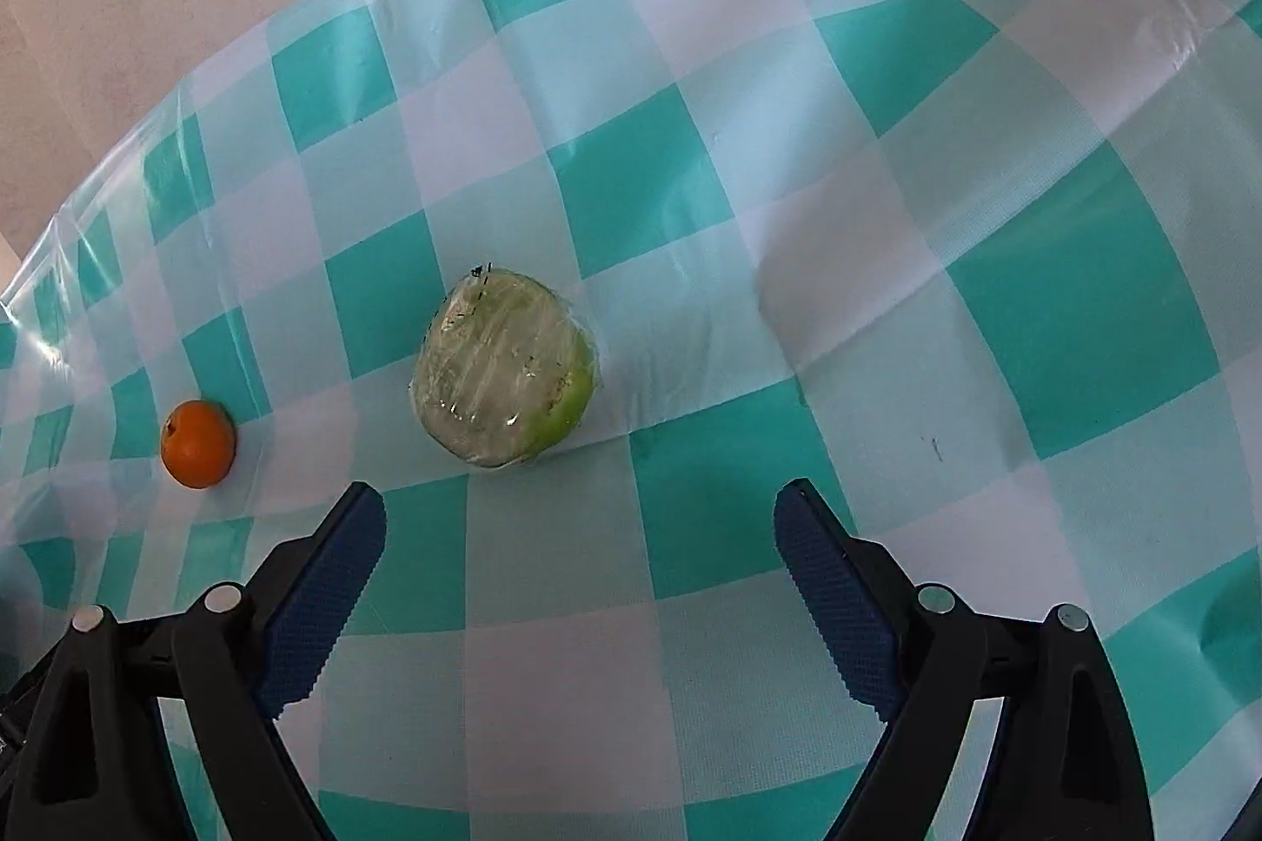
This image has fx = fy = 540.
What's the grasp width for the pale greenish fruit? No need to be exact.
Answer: ~2 inches
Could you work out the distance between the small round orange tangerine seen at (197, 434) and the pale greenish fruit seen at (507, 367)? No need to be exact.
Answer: ~7 inches
